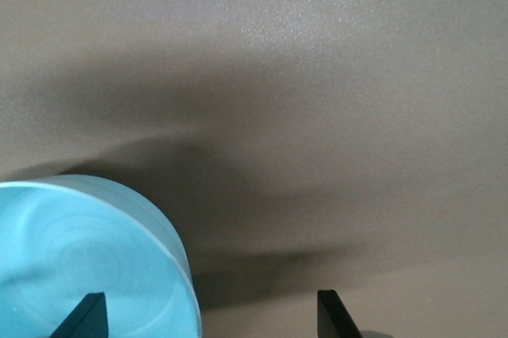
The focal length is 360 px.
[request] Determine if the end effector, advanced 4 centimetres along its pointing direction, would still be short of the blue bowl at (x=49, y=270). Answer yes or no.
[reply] no
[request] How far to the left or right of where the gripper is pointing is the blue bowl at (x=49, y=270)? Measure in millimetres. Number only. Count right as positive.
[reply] -83
